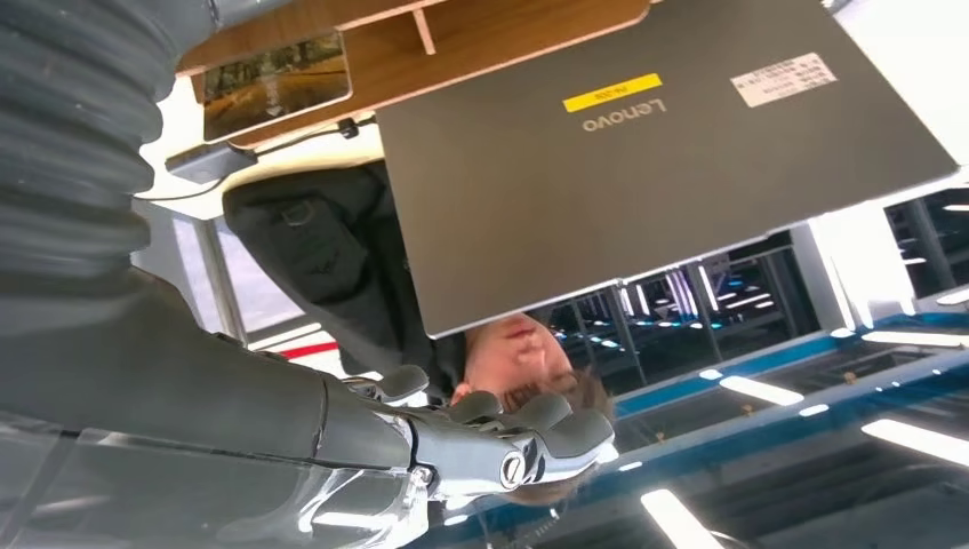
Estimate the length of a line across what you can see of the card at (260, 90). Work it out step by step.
Actual size ≈ 5.4 cm
Opposite edges: (203, 108), (344, 66)
Size in the image = sqrt((344 - 203)^2 + (108 - 66)^2) = 147 px
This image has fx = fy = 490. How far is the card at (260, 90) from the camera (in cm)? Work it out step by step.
Distance = focal length * actual size / size in the image = 490 * 5.4 / 147 = 18.0 cm
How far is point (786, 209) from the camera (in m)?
0.325
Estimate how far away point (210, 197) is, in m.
0.568
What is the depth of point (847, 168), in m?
0.334
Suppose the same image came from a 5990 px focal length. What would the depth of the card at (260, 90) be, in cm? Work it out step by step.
Distance = focal length * actual size / size in the image = 5990 * 5.4 / 147 = 220.0 cm
